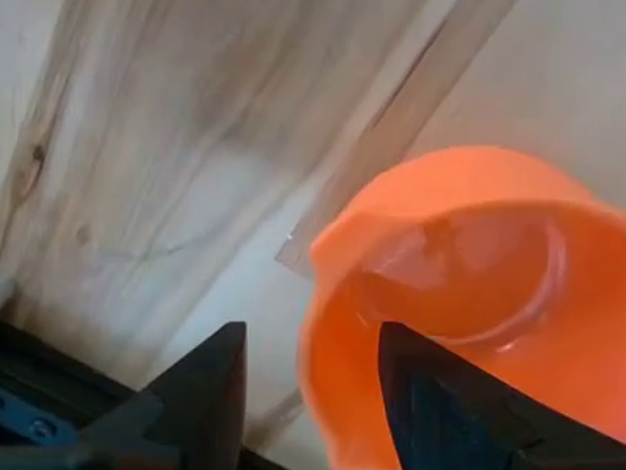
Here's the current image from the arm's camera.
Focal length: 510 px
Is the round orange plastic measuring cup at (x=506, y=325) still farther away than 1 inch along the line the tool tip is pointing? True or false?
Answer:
true
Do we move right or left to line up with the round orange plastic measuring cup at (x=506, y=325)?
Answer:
Right, that's it.
